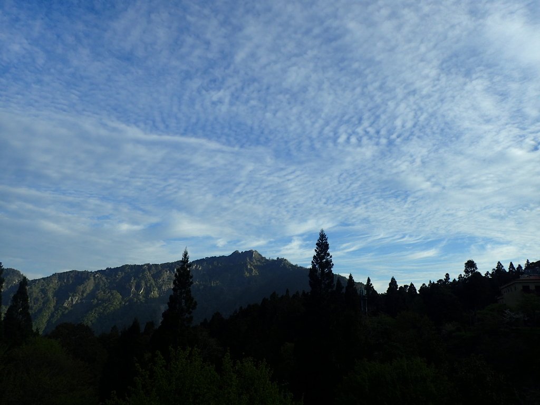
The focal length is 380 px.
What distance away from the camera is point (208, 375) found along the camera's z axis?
84.0 feet

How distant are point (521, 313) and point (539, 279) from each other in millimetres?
18812

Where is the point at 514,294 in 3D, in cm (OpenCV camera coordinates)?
(5030, 1894, 7844)

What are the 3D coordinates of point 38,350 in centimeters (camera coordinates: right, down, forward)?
(-3145, 2014, 5172)

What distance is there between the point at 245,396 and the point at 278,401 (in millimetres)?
2496

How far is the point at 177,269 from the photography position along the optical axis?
5884 cm

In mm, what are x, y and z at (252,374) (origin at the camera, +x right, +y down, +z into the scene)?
(-1270, 12343, 27406)

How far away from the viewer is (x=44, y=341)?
61.0 m

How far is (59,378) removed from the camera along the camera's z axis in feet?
147

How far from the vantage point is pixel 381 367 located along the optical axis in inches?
1296

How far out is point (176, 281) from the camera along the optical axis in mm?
58250

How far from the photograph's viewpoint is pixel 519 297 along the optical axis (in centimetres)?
7600

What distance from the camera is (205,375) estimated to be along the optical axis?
25.4 meters

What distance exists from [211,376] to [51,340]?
4888 cm

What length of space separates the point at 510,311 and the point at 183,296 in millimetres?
55755

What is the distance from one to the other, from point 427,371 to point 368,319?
49.4 metres

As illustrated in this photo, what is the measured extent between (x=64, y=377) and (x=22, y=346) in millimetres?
16413

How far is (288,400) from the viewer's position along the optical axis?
26.2 metres
